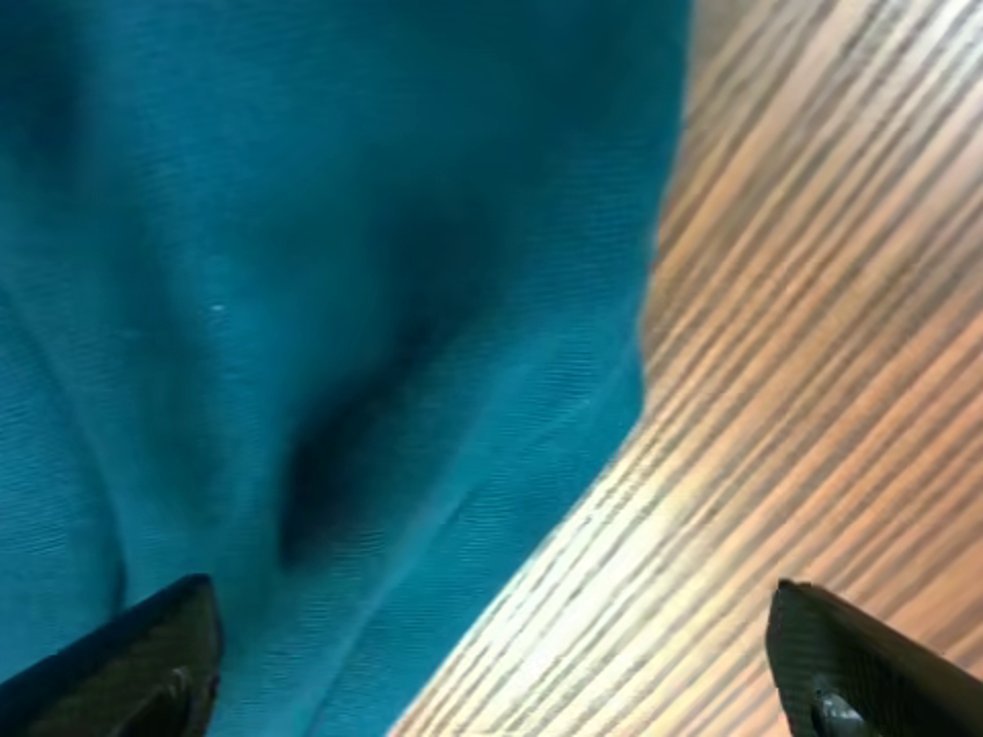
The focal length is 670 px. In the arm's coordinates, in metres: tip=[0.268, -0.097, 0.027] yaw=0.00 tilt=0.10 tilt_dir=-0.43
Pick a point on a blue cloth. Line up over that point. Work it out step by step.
Blue cloth: pixel (263, 222)
Where the gripper would land: (493, 455)
Error right in the picture: about -0.036 m
Error up in the picture: about 0.046 m
Picture right, in the arm's axes = (cos(yaw), sin(yaw)) = (cos(0.00), sin(0.00)) = (1.000, 0.000)
Picture up, in the arm's axes = (-sin(yaw), cos(yaw)) = (0.000, 1.000)
Move = error right * picture right + error up * picture up = -0.036 * (1.000, 0.000) + 0.046 * (0.000, 1.000) = (-0.036, 0.046) m
New position = tip + move = (0.268, -0.097) + (-0.036, 0.046) = (0.232, -0.051) m
Distance to move = sqrt((-0.036)^2 + 0.046^2) = 0.058 m
Lined up before the move (within 0.02 m)? 0.058 >= 0.02, so no
